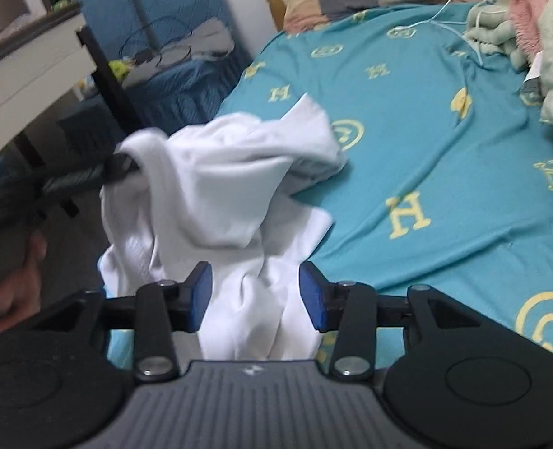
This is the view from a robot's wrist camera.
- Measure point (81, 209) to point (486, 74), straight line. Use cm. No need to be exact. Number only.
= 161
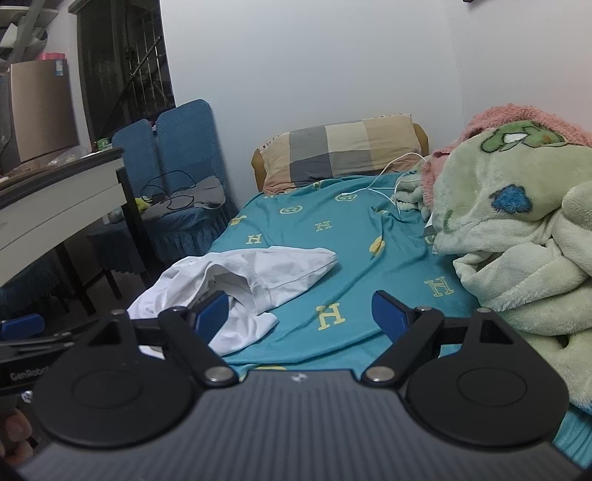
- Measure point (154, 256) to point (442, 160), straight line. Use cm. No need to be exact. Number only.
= 99
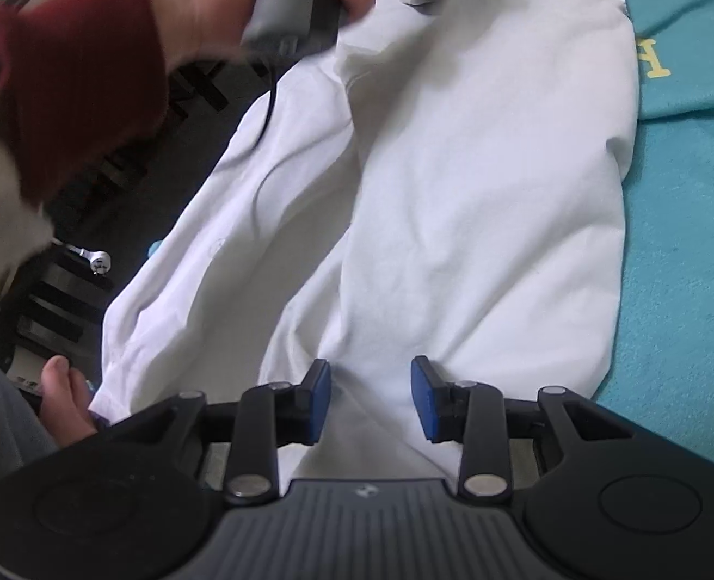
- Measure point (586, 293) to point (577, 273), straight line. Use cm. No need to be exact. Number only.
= 1
